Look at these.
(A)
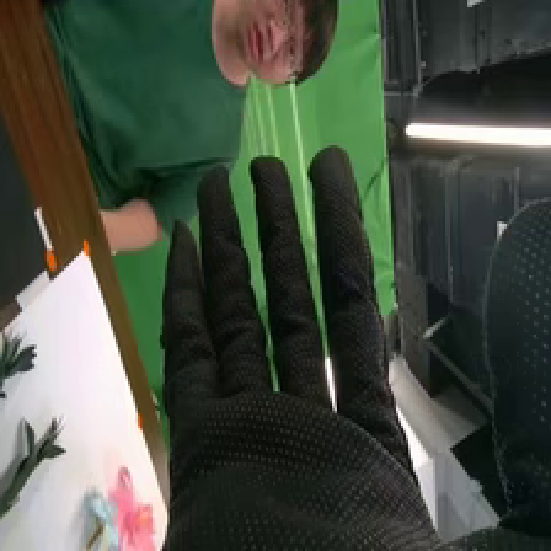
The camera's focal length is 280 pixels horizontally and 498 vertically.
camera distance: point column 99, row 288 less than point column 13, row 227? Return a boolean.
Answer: False
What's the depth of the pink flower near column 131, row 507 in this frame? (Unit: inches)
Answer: The depth is 12.7 inches.
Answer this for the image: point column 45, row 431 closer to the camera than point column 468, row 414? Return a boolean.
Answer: True
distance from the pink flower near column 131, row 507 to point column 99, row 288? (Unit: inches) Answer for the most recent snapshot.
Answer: About 6.3 inches.
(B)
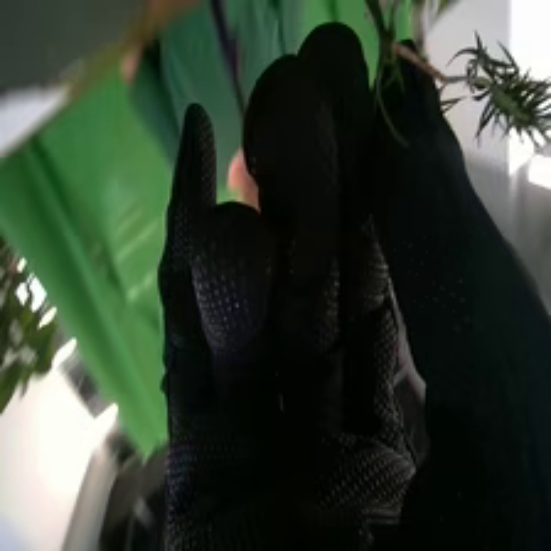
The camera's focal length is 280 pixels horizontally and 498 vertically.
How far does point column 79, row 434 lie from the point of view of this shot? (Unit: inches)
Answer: Roughly 121.4 inches from the viewpoint.
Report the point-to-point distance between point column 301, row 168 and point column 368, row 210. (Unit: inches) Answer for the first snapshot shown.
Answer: The distance is about 15.7 inches.
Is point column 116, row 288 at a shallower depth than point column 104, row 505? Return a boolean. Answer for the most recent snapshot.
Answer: True
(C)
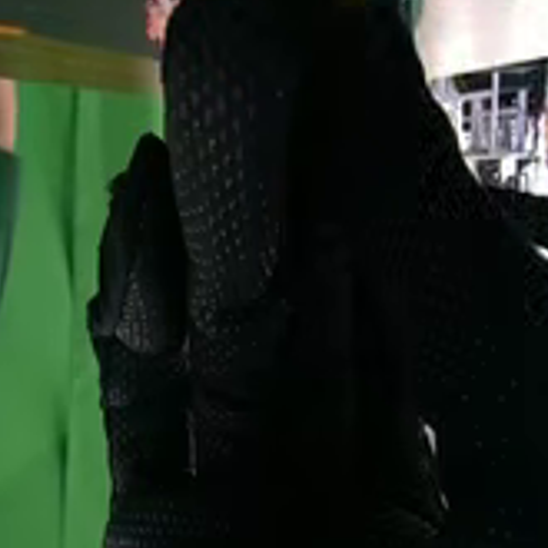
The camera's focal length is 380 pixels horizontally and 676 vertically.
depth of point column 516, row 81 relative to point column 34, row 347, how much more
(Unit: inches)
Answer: Point column 516, row 81 is farther by 24.6 inches.
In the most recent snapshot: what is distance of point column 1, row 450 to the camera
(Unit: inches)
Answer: It's 45.7 inches away.
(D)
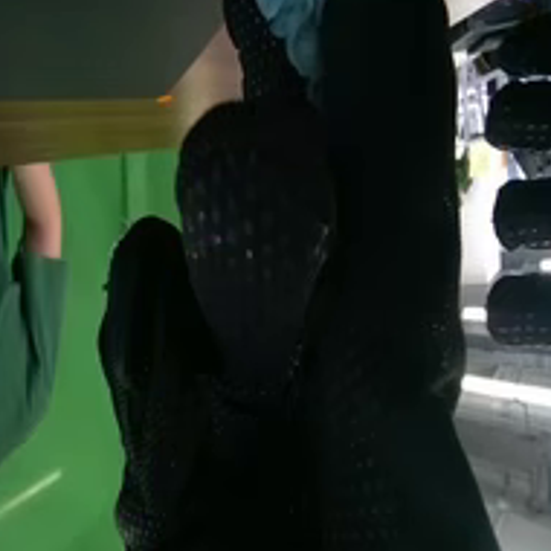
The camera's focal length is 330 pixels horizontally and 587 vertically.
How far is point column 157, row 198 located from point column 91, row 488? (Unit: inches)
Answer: Roughly 27.3 inches.
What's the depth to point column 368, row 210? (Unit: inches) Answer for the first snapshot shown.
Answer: 60.5 inches.
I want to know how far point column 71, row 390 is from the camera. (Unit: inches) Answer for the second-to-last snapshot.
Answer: Approximately 52.8 inches.
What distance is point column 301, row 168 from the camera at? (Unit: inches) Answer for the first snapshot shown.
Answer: I'd say 57.3 inches.
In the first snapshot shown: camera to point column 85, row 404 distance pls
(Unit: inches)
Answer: About 11.4 inches from the camera.
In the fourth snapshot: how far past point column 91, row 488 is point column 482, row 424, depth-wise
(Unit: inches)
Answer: Roughly 84.5 inches.
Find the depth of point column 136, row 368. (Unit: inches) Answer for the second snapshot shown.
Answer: The depth is 57.8 inches.
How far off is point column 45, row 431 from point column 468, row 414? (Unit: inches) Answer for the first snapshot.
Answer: Around 146.1 inches.
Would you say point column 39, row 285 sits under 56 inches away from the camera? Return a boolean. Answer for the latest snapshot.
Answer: True
